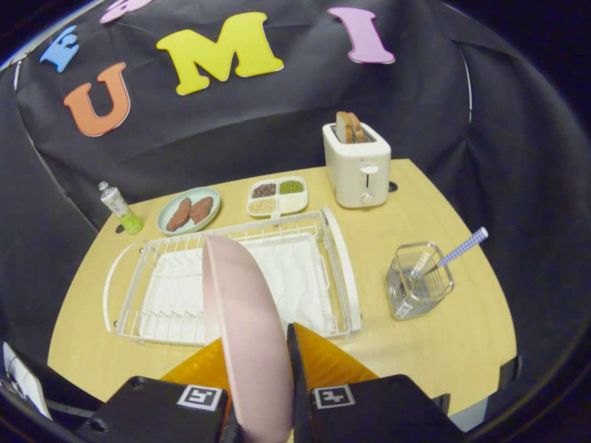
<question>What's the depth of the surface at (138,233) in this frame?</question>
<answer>61.8 cm</answer>
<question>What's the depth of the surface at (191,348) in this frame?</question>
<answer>32.6 cm</answer>
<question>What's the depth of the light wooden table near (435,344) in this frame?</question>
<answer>27.9 cm</answer>
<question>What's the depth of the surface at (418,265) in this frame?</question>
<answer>34.7 cm</answer>
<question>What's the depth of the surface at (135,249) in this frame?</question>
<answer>56.2 cm</answer>
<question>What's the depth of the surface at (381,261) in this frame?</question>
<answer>43.3 cm</answer>
